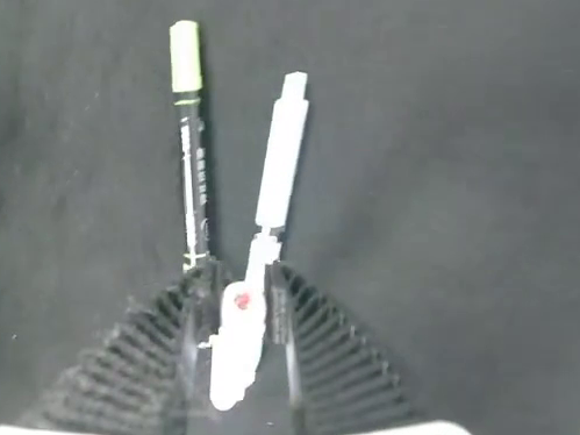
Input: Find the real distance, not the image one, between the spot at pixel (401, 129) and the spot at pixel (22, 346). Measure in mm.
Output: 199
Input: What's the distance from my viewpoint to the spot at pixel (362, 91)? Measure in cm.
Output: 21.8
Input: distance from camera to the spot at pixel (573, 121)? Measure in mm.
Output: 225
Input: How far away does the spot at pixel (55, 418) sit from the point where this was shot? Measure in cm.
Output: 8.3
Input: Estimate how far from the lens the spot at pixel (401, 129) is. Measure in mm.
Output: 224
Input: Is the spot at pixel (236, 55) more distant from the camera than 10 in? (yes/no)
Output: no
